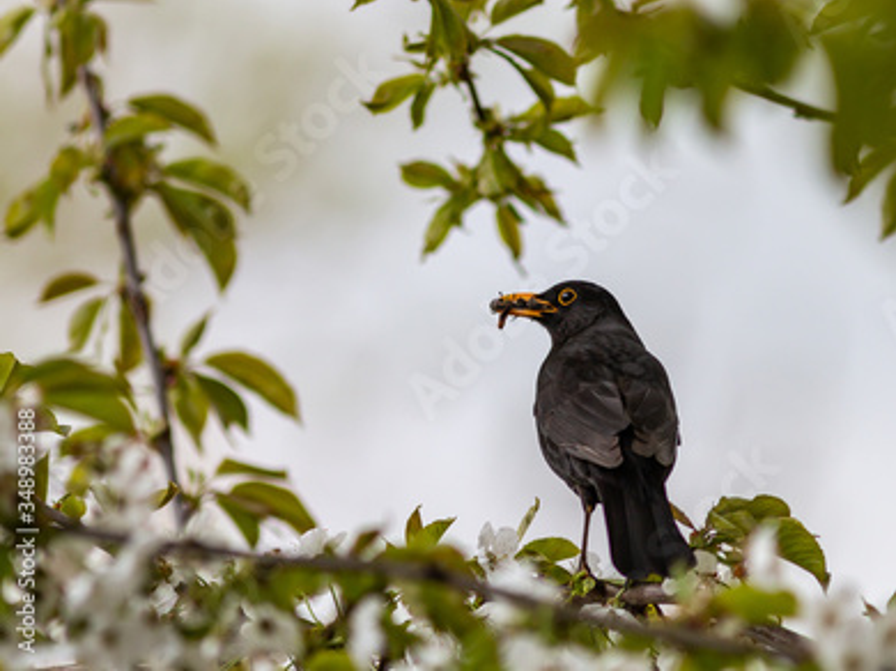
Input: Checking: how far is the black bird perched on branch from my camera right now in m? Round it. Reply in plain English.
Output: Measured from the camera, the black bird perched on branch is 1.3m away.
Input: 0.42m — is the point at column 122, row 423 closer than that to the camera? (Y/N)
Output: N.
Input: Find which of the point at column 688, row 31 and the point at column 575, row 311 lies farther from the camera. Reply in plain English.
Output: Of the point at column 688, row 31 and the point at column 575, row 311, the camera is farther from the point at column 575, row 311.
